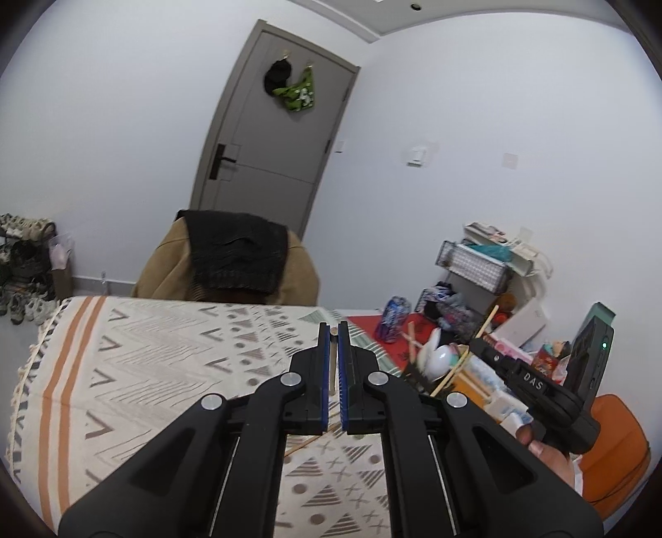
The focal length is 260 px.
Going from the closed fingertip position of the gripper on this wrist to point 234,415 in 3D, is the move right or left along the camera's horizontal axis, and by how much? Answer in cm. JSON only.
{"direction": "left", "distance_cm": 2.9}

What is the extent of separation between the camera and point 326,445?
290 mm

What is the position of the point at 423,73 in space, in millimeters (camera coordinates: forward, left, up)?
(1082, -535, 1108)

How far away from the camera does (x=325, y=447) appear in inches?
11.23

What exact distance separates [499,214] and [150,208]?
1857 mm

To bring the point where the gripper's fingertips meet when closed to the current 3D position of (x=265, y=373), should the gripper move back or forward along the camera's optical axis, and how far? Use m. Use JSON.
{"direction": "forward", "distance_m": 0.261}

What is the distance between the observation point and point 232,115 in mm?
1325

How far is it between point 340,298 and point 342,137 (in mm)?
1132

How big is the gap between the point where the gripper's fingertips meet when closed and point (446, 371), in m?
0.293

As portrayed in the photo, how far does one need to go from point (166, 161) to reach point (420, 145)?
1469 mm

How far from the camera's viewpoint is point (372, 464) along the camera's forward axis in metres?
0.273

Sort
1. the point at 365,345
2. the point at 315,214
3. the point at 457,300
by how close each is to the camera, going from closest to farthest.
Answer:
the point at 365,345 → the point at 457,300 → the point at 315,214

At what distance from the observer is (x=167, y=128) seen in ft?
3.752

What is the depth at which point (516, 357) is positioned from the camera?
536 millimetres

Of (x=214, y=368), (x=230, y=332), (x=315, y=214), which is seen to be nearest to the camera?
(x=214, y=368)

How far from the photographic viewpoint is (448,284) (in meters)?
0.930

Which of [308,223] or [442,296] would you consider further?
[308,223]

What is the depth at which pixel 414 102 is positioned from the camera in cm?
114.8

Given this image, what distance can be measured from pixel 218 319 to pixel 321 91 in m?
1.738

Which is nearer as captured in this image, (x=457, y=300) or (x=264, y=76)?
(x=457, y=300)

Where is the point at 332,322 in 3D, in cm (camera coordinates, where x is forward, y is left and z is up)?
(63.1, -0.6, -14.3)

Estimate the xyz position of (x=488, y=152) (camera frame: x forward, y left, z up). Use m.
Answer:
(0.826, -0.652, 0.466)

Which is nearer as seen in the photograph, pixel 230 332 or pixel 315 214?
pixel 230 332

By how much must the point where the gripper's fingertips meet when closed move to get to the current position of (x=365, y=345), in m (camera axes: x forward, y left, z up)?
(0.426, -0.080, -0.148)

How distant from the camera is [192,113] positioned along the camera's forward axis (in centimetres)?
118.5

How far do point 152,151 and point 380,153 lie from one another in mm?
1392

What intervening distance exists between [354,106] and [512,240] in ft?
4.829
